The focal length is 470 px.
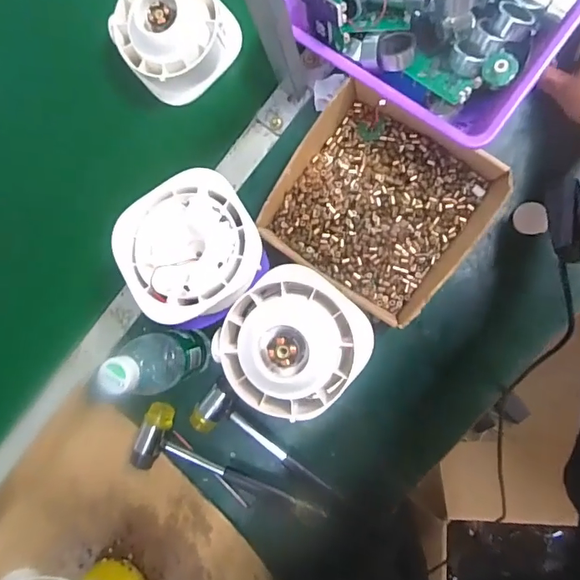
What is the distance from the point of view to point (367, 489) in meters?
0.544

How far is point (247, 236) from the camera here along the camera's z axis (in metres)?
0.460

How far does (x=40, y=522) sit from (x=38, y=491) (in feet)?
0.136

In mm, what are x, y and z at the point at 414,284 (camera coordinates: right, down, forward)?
(143, -6, 536)

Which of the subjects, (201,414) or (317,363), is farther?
(201,414)

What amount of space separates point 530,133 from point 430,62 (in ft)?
0.485

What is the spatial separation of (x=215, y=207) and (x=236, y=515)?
38.8 centimetres

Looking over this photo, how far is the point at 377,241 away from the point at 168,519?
439mm

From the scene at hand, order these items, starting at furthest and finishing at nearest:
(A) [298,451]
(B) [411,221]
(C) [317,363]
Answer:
(A) [298,451]
(B) [411,221]
(C) [317,363]

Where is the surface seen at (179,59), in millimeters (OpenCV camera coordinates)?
(-130, -271, 547)

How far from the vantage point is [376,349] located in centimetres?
58.6

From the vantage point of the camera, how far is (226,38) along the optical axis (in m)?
0.568

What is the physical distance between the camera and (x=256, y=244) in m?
0.469

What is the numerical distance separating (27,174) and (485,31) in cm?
80.4

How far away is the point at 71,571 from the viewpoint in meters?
0.623

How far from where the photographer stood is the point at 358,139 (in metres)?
0.544

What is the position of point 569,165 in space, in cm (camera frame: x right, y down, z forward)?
(31.1, -13.8, 51.8)

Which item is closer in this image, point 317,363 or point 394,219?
point 317,363

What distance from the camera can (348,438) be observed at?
572mm

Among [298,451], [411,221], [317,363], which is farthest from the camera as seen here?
[298,451]

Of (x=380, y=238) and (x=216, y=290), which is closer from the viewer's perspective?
(x=216, y=290)

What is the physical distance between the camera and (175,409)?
592 millimetres

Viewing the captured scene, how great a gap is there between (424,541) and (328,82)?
0.531 m
